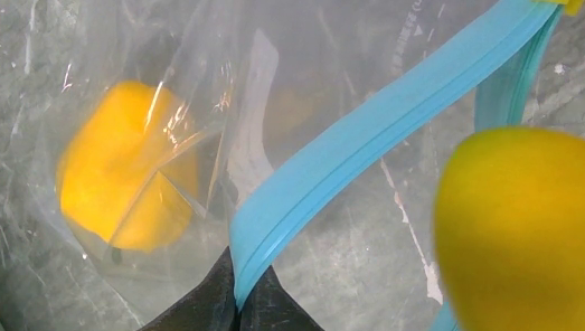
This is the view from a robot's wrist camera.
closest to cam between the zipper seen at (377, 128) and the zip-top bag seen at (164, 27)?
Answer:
zipper
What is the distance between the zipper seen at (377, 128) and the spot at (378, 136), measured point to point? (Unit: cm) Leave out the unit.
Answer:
0.2
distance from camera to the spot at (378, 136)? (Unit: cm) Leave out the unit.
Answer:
10.0
